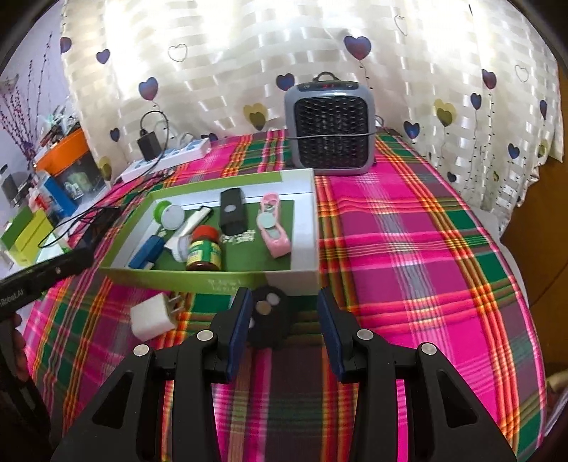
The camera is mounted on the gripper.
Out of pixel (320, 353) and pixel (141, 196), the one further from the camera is pixel (141, 196).
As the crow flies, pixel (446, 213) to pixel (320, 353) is 22.3 centimetres.
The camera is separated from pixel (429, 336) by 12.7 centimetres.
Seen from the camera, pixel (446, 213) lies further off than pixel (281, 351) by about 7.0 centimetres.
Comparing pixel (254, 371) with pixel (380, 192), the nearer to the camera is pixel (254, 371).
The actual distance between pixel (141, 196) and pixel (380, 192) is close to 41.9 centimetres.
